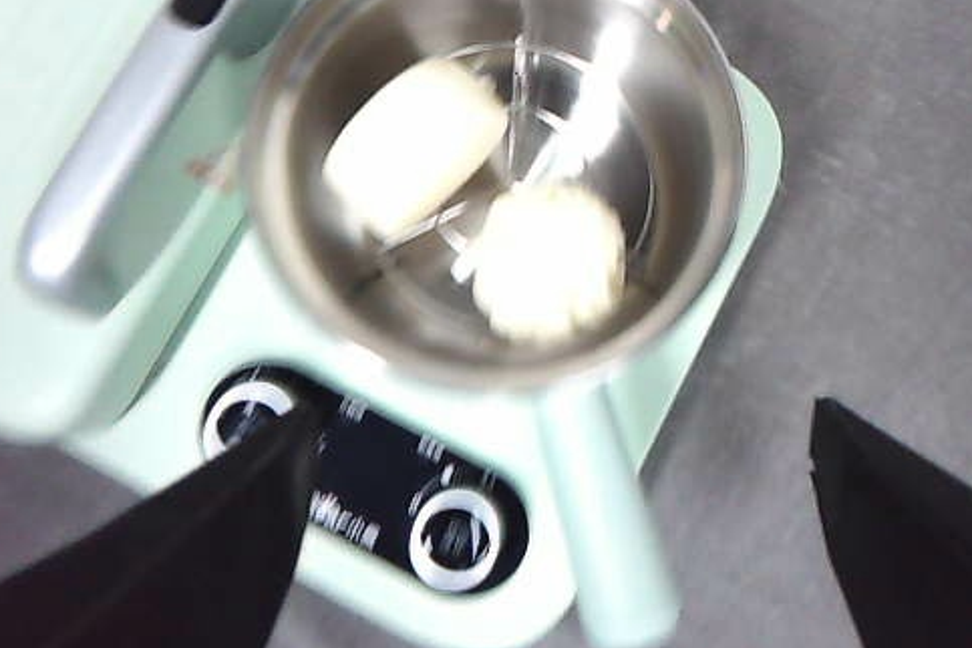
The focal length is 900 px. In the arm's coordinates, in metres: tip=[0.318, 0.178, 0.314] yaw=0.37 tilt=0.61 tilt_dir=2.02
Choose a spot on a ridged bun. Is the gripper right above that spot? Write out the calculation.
Ridged bun: pixel (548, 262)
Where the gripper would land: (591, 434)
Offset right in the image ~ -0.013 m
Offset up in the image ~ 0.054 m
Image right, in the arm's axes = (cos(yaw), sin(yaw)) = (cos(0.37), sin(0.37)) = (0.932, 0.362)
Image up, in the arm's axes = (-sin(yaw), cos(yaw)) = (-0.362, 0.932)
Move = offset right * image right + offset up * image up = -0.013 * (0.932, 0.362) + 0.054 * (-0.362, 0.932) = (-0.032, 0.046) m
Goal = tip + move = (0.318, 0.178) + (-0.032, 0.046) = (0.286, 0.224) m
Length of the move = sqrt((-0.032)**2 + 0.046**2) = 0.056 m
Lined up (within 0.02 m)? 0.056 >= 0.02, so no
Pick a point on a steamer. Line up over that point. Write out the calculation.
Steamer: pixel (500, 147)
Where the gripper would land: (591, 434)
Offset right in the image ~ -0.031 m
Offset up in the image ~ 0.097 m
Image right, in the arm's axes = (cos(yaw), sin(yaw)) = (cos(0.37), sin(0.37)) = (0.932, 0.362)
Image up, in the arm's axes = (-sin(yaw), cos(yaw)) = (-0.362, 0.932)
Move = offset right * image right + offset up * image up = -0.031 * (0.932, 0.362) + 0.097 * (-0.362, 0.932) = (-0.064, 0.079) m
Goal = tip + move = (0.318, 0.178) + (-0.064, 0.079) = (0.254, 0.257) m
Length of the move = sqrt((-0.064)**2 + 0.079**2) = 0.102 m
Lined up before the move (within 0.02 m)? 0.102 >= 0.02, so no
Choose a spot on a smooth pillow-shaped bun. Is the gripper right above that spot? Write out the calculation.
Smooth pillow-shaped bun: pixel (415, 147)
Where the gripper would land: (591, 434)
Offset right in the image ~ -0.056 m
Offset up in the image ~ 0.089 m
Image right, in the arm's axes = (cos(yaw), sin(yaw)) = (cos(0.37), sin(0.37)) = (0.932, 0.362)
Image up, in the arm's axes = (-sin(yaw), cos(yaw)) = (-0.362, 0.932)
Move = offset right * image right + offset up * image up = -0.056 * (0.932, 0.362) + 0.089 * (-0.362, 0.932) = (-0.084, 0.063) m
Goal = tip + move = (0.318, 0.178) + (-0.084, 0.063) = (0.234, 0.241) m
Length of the move = sqrt((-0.084)**2 + 0.063**2) = 0.105 m
Lined up (within 0.02 m)? 0.105 >= 0.02, so no
